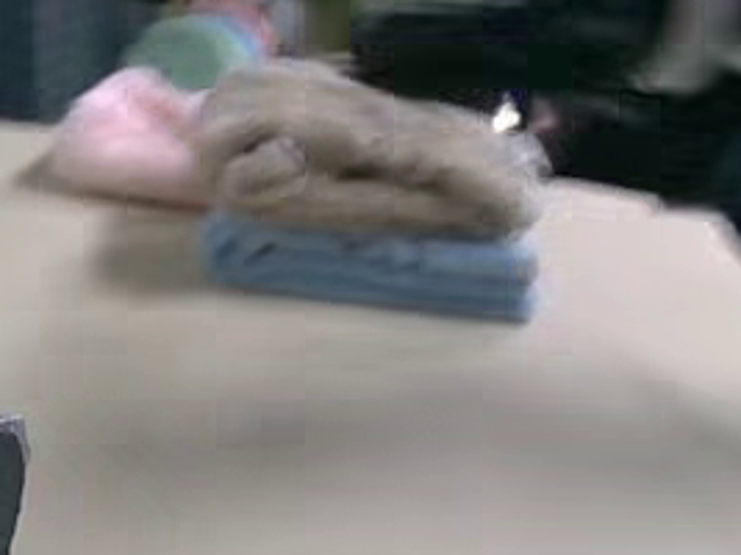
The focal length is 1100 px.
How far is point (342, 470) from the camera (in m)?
0.339
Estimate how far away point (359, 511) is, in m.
0.316
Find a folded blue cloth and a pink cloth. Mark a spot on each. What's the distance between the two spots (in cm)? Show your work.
Folded blue cloth: at (378, 270), depth ≈ 48.7 cm
Pink cloth: at (126, 137), depth ≈ 61.5 cm
Offset in the image plane ≈ 15.8 cm
Depth offset = 61.5 − 48.7 = 12.8 cm
Distance = √(offset in the image plane² + depth offset²) = √(15.8² + 12.8²) = 20.3 cm
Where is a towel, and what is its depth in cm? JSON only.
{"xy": [362, 154], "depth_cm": 47.2}
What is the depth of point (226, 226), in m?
0.491
